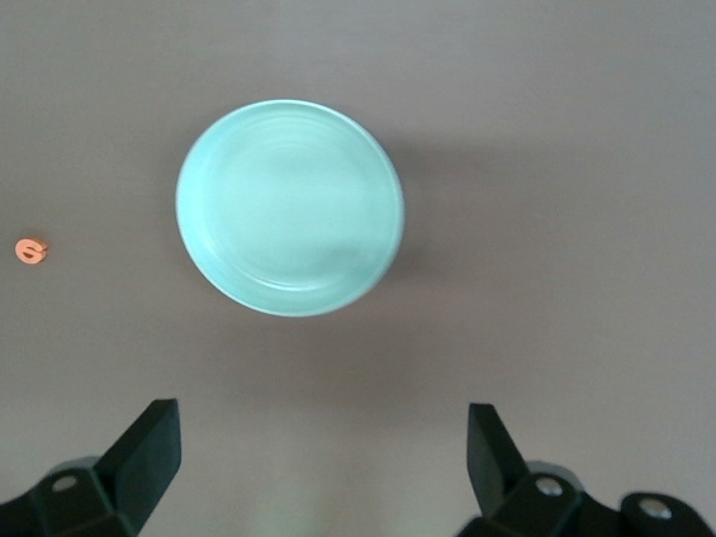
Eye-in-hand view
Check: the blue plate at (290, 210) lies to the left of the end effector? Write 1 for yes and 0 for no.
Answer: 1
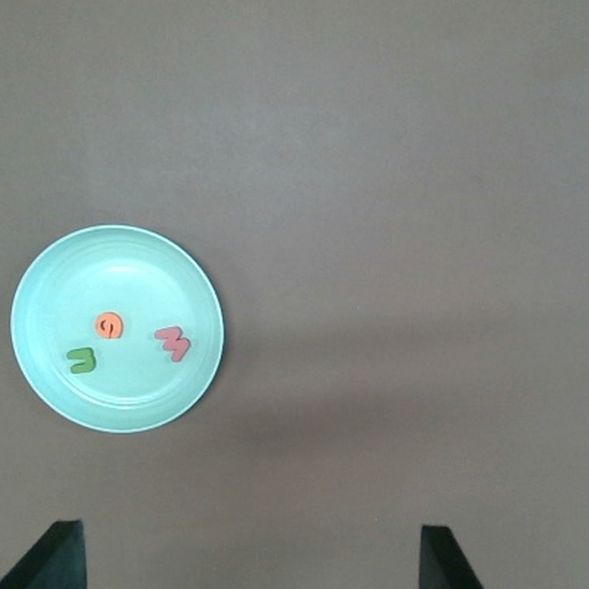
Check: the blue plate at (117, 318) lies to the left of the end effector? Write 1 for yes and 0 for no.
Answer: 1
